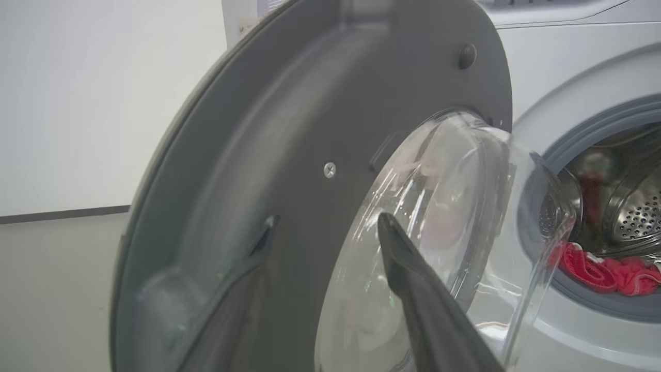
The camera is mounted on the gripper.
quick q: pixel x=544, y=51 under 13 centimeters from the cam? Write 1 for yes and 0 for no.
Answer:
0
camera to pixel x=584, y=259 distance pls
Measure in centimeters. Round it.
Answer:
44 centimeters
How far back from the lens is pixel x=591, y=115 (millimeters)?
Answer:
329 millimeters
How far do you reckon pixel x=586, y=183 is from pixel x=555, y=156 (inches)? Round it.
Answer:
4 inches
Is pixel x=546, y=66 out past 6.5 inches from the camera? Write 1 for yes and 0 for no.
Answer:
1
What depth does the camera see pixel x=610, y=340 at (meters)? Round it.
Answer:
0.40 meters
